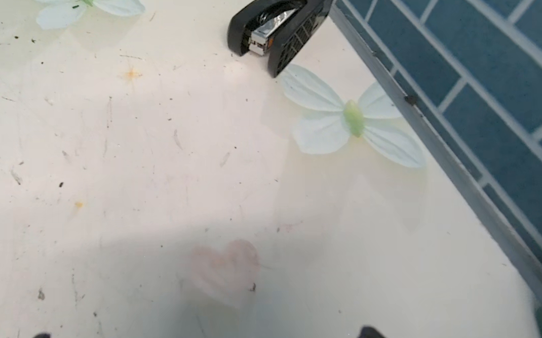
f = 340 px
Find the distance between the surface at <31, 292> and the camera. 14.6cm.
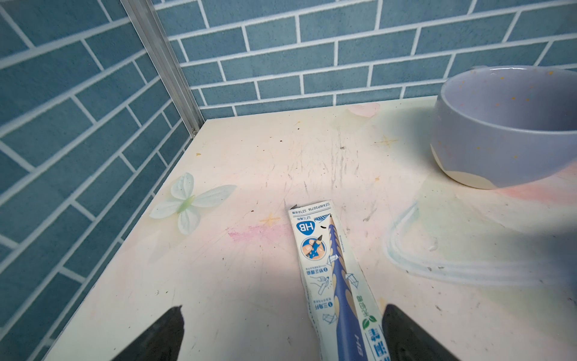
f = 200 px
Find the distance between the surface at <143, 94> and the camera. 34.8cm.
